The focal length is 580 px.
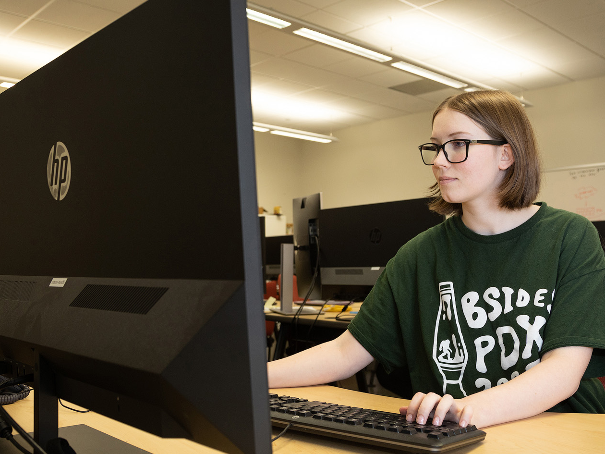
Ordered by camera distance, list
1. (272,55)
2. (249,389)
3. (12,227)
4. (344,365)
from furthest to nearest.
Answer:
(272,55) > (344,365) > (12,227) > (249,389)

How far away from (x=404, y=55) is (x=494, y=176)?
459 centimetres

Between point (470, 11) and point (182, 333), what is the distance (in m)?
4.60

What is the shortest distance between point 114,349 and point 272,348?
10.6 feet

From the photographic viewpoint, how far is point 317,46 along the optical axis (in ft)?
17.0

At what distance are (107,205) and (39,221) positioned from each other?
17 centimetres

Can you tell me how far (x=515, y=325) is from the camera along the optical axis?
3.47ft

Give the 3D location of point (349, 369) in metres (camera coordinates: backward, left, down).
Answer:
(-1.11, -0.09, 0.27)

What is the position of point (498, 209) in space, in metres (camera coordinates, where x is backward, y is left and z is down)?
(-1.14, -0.38, -0.03)

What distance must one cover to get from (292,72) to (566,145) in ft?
10.4

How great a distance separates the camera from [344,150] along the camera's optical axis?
8.65m

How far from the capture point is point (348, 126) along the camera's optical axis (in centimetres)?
847

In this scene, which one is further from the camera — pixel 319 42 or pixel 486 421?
pixel 319 42

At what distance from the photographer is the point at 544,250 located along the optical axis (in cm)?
107

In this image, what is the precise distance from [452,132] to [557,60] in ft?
17.2

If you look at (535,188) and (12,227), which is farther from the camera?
(535,188)

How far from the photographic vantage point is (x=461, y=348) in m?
1.11

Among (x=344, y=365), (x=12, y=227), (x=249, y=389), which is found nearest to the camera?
(x=249, y=389)

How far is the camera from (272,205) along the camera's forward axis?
28.8ft

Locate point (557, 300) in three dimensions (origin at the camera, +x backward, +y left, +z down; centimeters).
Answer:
(-102, -44, 13)

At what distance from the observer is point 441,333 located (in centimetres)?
114

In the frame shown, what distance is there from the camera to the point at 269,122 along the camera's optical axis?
26.2ft

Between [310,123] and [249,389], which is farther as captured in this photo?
[310,123]
